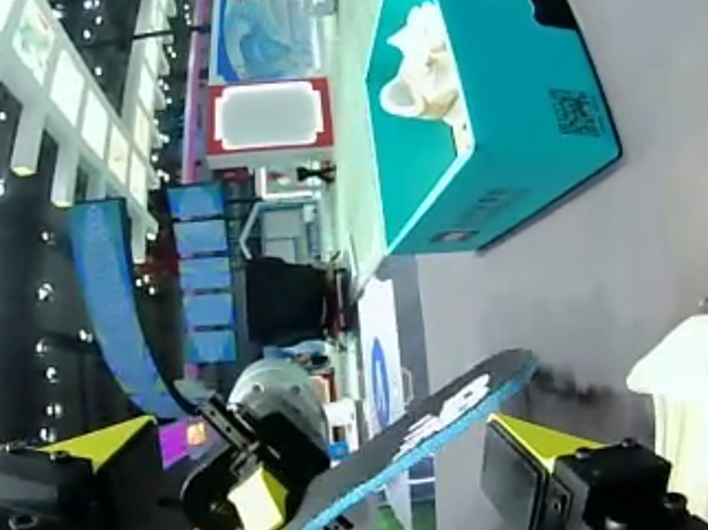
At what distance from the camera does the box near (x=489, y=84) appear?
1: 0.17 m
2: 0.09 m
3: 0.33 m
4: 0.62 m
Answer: 3
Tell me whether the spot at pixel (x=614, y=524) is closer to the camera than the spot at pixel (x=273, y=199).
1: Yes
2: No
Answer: 1
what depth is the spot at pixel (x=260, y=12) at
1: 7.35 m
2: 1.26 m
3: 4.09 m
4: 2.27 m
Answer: 1
